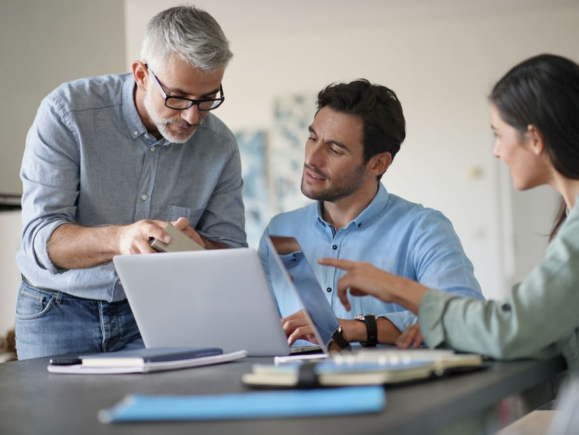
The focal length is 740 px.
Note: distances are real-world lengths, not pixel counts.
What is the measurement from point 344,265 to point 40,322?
0.99 metres

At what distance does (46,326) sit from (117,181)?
434 mm

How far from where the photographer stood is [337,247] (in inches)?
86.0

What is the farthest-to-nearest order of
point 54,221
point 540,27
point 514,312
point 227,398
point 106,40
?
point 540,27 → point 106,40 → point 54,221 → point 514,312 → point 227,398

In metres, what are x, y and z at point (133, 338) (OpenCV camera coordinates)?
(-0.42, 0.33, 2.03)

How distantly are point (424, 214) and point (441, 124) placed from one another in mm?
4122

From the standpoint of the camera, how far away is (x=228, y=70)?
6.61 meters

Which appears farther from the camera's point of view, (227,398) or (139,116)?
(139,116)

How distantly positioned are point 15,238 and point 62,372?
142 inches

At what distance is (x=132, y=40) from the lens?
6.41 m

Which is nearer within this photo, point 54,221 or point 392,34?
point 54,221

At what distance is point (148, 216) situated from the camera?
2.11m

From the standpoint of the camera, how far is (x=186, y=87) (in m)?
1.96

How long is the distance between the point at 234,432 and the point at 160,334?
86cm

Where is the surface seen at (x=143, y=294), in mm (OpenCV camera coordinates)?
(-306, 162, 1562)

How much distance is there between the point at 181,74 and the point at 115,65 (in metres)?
1.99

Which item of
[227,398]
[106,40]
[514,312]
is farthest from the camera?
[106,40]

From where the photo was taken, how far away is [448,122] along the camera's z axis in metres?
6.05

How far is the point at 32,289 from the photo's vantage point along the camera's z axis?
204 cm

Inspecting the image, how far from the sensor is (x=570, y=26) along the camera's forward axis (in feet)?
19.0

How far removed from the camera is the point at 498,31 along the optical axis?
5.91 metres

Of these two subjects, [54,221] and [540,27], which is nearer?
[54,221]

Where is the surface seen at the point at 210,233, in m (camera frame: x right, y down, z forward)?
(-0.23, 0.05, 2.18)
